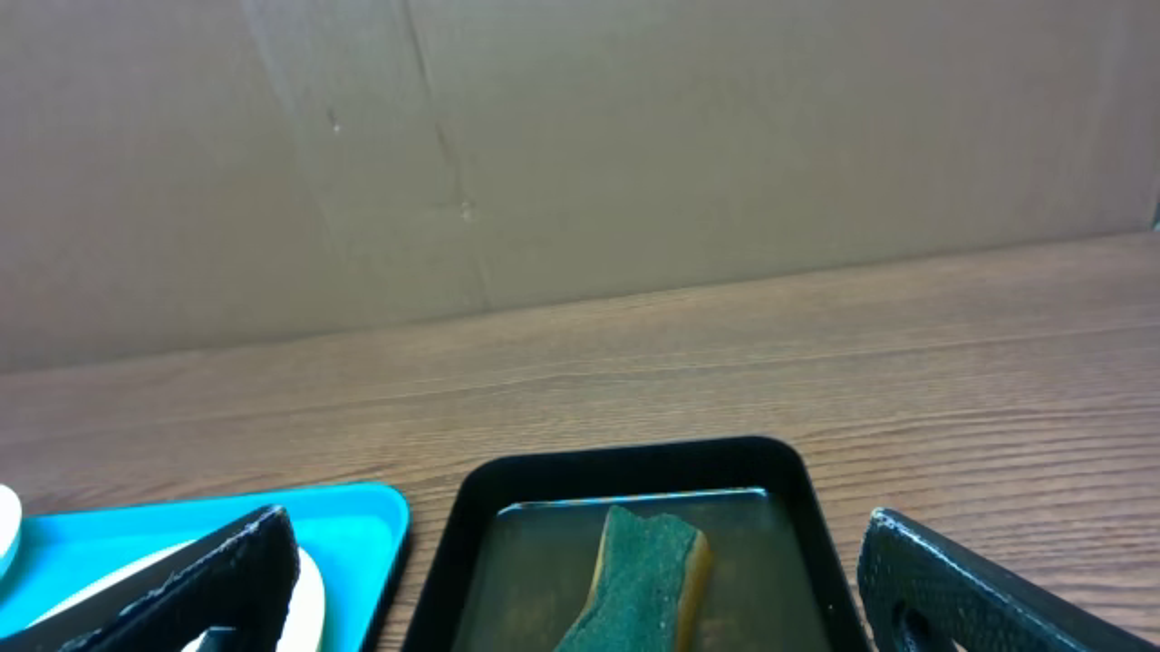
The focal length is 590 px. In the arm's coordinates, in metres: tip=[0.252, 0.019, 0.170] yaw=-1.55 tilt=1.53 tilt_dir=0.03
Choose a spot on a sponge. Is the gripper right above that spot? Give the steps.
Sponge: pixel (655, 555)
Going straight down, the gripper lands: below the image
Offset right in the image ≈ 0.011 m
Offset up in the image ≈ 0.131 m
Image right, in the arm's axes = (cos(yaw), sin(yaw)) = (cos(-1.55), sin(-1.55)) = (0.021, -1.000)
Image up, in the arm's axes = (-sin(yaw), cos(yaw)) = (1.000, 0.021)
Move = offset right × image right + offset up × image up = 0.011 × (0.021, -1.000) + 0.131 × (1.000, 0.021) = (0.131, -0.008) m
New position = tip + move = (0.252, 0.019) + (0.131, -0.008) = (0.383, 0.011) m
Distance to move = √(0.131² + (-0.008)²) = 0.131 m
Lined up (within 0.02 m)? 0.131 ≥ 0.02, so no
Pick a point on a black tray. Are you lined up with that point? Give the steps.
Black tray: pixel (504, 591)
Going straight down, the gripper lands: below the image
Offset right in the image ≈ -0.071 m
Offset up in the image ≈ 0.144 m
Image right, in the arm's axes = (cos(yaw), sin(yaw)) = (cos(-1.55), sin(-1.55)) = (0.021, -1.000)
Image up, in the arm's axes = (-sin(yaw), cos(yaw)) = (1.000, 0.021)
Move = offset right × image right + offset up × image up = -0.071 × (0.021, -1.000) + 0.144 × (1.000, 0.021) = (0.143, 0.074) m
New position = tip + move = (0.252, 0.019) + (0.143, 0.074) = (0.395, 0.093) m
Distance to move = √(0.143² + 0.074²) = 0.161 m
Lined up (within 0.02 m)? 0.161 ≥ 0.02, so no
